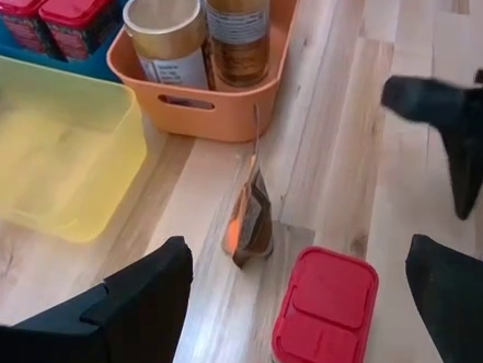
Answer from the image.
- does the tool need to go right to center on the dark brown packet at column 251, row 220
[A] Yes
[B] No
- B
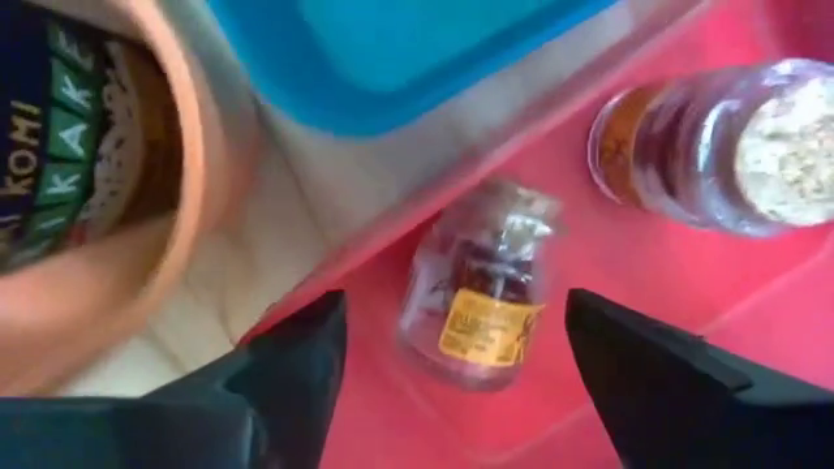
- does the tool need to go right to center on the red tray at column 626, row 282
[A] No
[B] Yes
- B
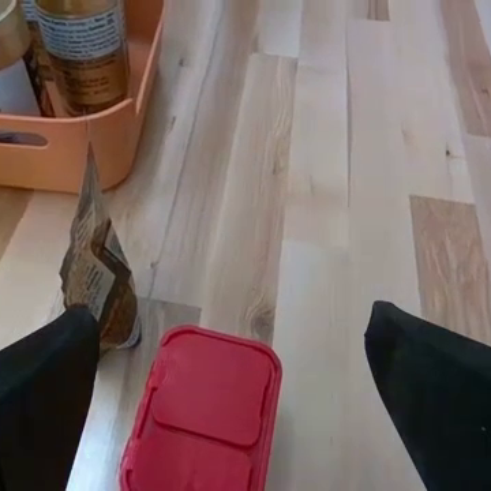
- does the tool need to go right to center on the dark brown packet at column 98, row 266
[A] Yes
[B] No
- B
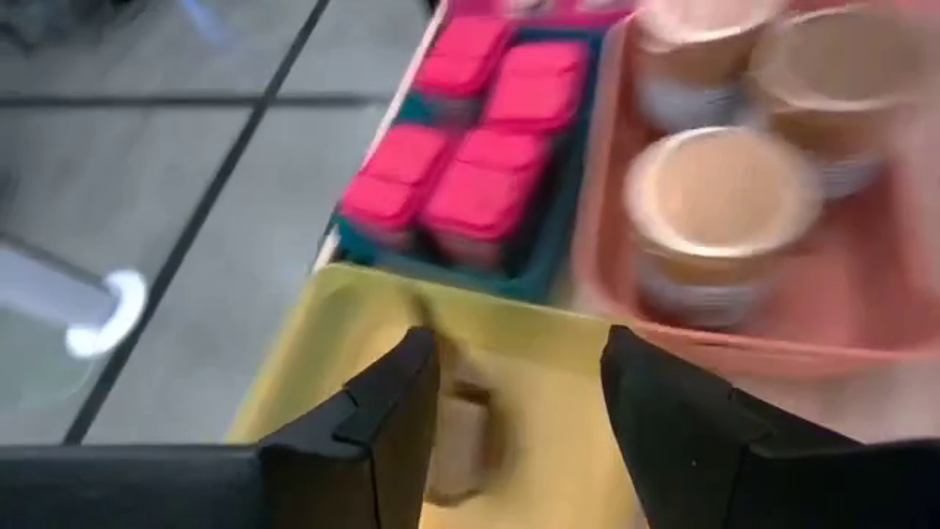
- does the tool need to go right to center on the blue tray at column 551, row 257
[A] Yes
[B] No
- A
